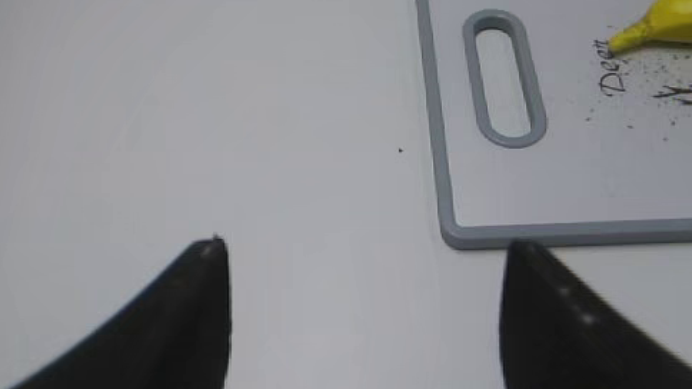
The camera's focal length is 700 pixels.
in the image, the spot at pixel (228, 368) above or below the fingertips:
Below
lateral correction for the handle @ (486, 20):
Right
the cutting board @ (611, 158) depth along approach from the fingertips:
256 mm
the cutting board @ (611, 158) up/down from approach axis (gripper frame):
Down 91 mm
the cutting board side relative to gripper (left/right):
Right
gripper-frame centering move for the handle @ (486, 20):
Right 84 mm; down 37 mm
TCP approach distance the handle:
356 mm
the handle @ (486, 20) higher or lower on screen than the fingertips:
Higher
